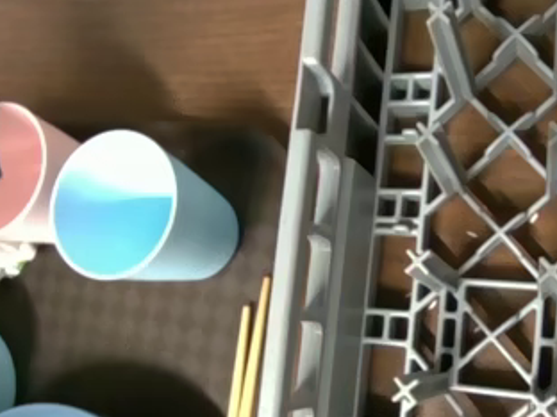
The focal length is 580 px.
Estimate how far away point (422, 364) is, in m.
0.306
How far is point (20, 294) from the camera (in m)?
0.406
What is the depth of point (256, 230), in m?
0.356
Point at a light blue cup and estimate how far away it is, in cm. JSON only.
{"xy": [145, 225], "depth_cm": 34.4}
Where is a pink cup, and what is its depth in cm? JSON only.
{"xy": [6, 130], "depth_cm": 32.1}
